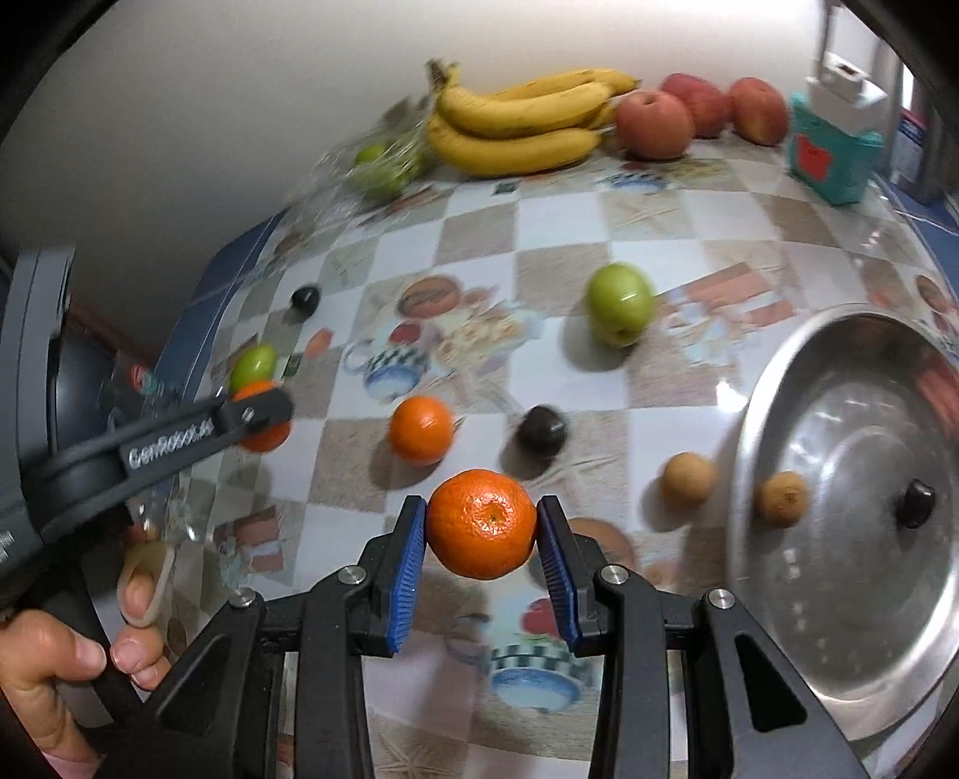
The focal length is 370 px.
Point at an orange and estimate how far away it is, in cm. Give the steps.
Position in the image: (480, 518)
Endpoints: (426, 515), (534, 533)
Size in pixels = sqrt((534 - 426)^2 + (533 - 515)^2) = 109 px
True size ≈ 3.4 cm
Depth = focal length * true size / size in pixels = 370 * 3.4 / 109 = 11.5 cm
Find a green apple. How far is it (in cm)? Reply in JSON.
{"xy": [621, 307], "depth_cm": 16.7}
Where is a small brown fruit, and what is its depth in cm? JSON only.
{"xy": [784, 493], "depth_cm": 11.6}
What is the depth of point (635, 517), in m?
0.158
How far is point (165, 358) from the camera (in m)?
0.465
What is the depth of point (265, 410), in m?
0.155
